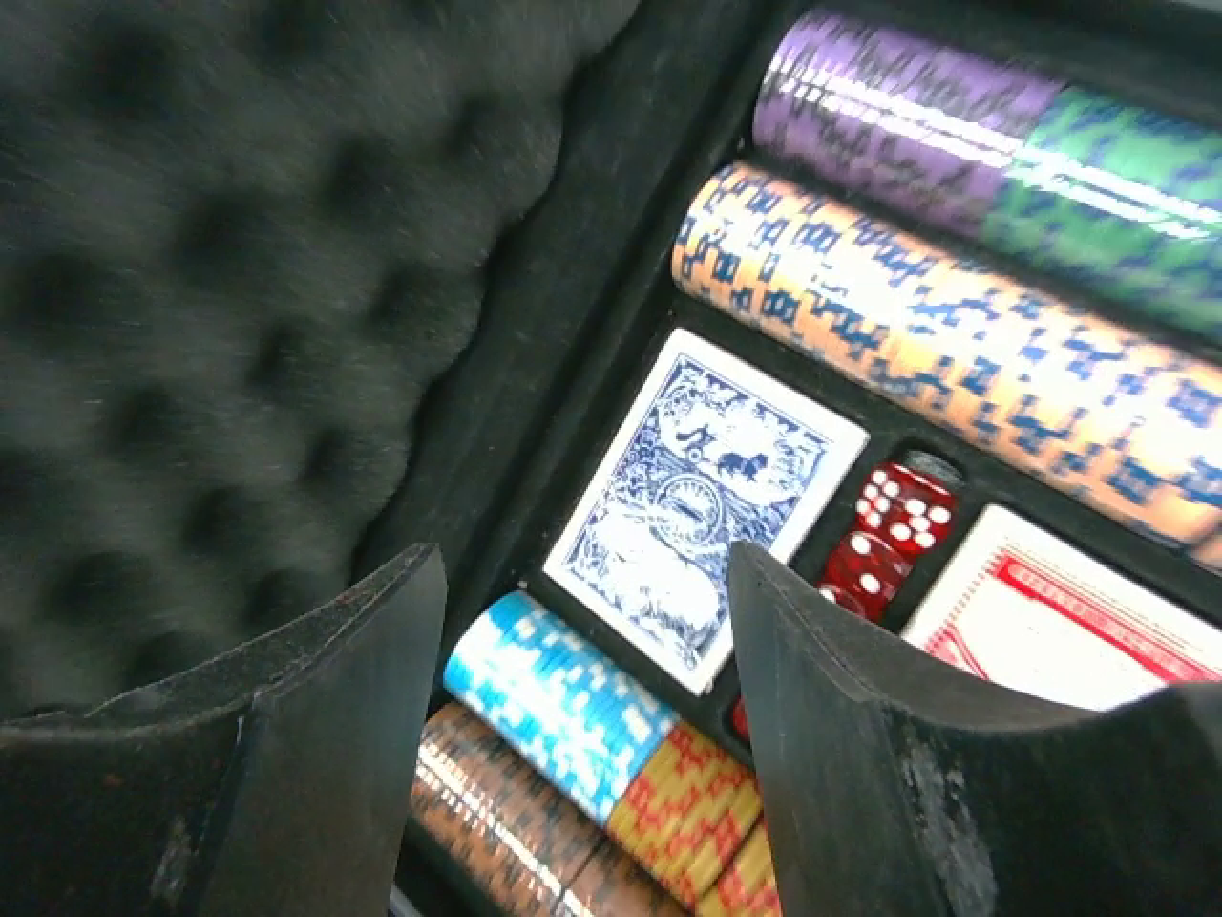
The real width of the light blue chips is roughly 1.5 inches.
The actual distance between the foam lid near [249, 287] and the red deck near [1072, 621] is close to 8.4 inches.
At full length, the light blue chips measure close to 2.5 inches.
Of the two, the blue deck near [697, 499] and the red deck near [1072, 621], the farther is the blue deck.
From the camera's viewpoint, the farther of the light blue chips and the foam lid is the light blue chips.
